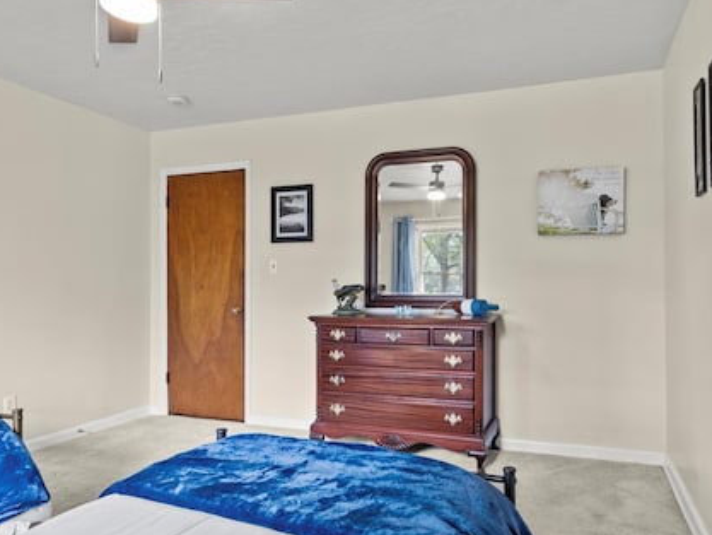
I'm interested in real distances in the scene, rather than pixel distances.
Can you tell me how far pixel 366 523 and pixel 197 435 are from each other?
10.8 feet

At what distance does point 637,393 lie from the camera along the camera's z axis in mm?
3337

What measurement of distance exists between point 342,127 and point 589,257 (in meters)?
2.09

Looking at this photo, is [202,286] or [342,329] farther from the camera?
[202,286]

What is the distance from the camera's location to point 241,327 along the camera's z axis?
15.0ft

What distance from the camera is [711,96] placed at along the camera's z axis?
1.99 meters

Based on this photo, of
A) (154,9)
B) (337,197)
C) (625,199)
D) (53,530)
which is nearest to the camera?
(53,530)

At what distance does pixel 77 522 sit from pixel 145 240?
385 centimetres

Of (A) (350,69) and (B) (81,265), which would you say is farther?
(B) (81,265)

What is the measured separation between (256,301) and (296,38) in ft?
7.31

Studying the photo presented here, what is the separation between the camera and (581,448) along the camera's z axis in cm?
346

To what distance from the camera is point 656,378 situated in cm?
330

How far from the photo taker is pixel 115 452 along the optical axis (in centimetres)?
380

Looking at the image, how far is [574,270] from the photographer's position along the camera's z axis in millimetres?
3502

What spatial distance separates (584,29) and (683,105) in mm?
651

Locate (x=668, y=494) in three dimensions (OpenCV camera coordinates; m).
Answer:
(1.72, 1.25, 2.82)

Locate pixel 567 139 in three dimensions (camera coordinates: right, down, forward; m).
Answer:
(1.44, -0.87, 3.52)

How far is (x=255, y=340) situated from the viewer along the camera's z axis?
14.8 ft

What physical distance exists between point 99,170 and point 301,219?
1.63 m

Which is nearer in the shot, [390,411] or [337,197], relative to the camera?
[390,411]

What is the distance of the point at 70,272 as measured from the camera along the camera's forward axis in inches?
165

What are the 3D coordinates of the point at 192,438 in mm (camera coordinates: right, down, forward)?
(-1197, 1263, 4090)

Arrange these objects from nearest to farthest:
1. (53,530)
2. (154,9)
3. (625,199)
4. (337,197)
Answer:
1. (53,530)
2. (154,9)
3. (625,199)
4. (337,197)
